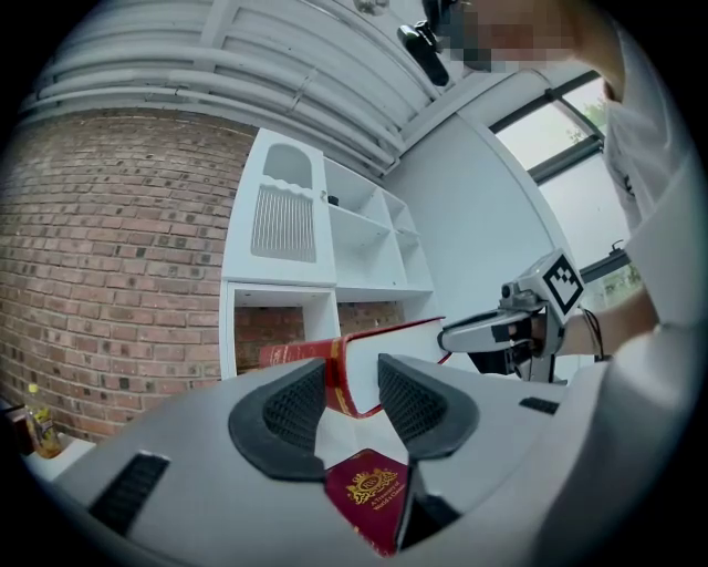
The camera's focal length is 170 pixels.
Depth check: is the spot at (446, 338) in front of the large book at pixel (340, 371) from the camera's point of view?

No.

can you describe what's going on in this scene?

a gripper's dark, textured jaws are up close around a thick red book, with another dark red cover with gold print below it. a person on the right is holding a second gripper device with a black and white square marker on it. behind them are a white cabinet with open shelves, a brick wall and a window.

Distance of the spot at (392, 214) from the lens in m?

1.144 metres.

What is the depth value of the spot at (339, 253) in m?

0.877 metres.

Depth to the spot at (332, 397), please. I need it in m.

0.101 metres.

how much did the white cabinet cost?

i can't tell what the cabinet cost from a photo.

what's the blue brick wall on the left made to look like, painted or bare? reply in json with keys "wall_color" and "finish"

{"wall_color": "reddish brown, not blue", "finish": "looks like bare brick"}

